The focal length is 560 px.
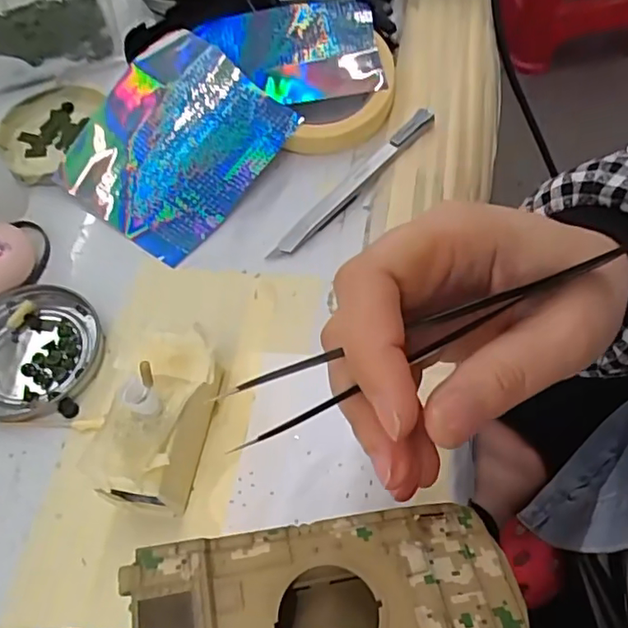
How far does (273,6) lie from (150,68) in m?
0.099

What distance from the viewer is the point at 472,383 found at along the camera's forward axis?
0.490ft

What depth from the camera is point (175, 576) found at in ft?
0.425

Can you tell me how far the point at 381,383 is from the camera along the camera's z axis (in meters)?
0.143

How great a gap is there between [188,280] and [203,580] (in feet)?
0.747

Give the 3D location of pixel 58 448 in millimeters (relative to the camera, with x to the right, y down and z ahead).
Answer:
(-128, 70, 291)

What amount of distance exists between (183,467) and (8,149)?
277 mm

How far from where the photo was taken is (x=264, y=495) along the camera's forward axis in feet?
0.855

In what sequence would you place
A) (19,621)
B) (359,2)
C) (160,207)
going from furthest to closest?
(359,2) > (160,207) > (19,621)

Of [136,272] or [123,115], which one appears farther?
[123,115]

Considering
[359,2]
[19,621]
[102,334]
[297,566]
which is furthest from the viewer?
[359,2]

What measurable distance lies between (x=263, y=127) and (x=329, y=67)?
0.197ft

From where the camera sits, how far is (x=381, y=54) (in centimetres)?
39.0

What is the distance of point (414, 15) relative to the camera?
1.414 feet

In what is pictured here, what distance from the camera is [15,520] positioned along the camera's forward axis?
0.275 m

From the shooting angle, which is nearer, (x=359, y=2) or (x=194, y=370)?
(x=194, y=370)

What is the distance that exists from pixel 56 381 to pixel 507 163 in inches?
55.14

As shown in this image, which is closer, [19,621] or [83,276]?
[19,621]

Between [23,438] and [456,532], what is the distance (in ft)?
0.788

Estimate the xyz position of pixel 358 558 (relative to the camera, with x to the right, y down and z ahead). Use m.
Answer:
(0.012, 0.064, 0.138)

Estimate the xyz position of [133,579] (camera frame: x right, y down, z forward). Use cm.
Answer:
(-4.2, 6.3, 12.9)

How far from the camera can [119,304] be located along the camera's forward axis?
1.108ft

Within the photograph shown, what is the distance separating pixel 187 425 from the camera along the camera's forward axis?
0.258m
